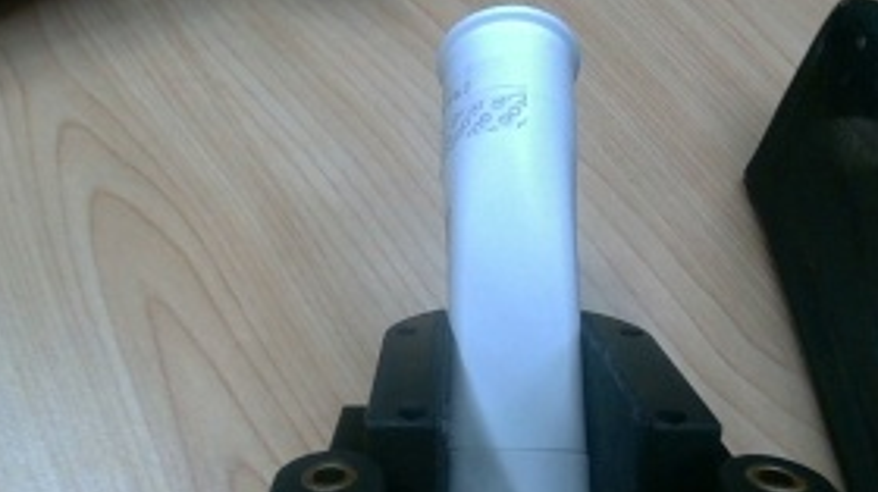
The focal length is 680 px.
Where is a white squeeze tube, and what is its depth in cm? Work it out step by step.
Position in the image: (506, 64)
Endpoints: (451, 280), (576, 277)
Size in pixels = √((576 - 451)² + (280 - 277)²) = 125 px
Physical size ≈ 2.0 cm
Depth = focal length · physical size / size in pixels = 680 · 2.0 / 125 = 10.9 cm
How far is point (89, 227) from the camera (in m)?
0.18
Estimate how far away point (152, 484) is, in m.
0.15
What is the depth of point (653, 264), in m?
0.19
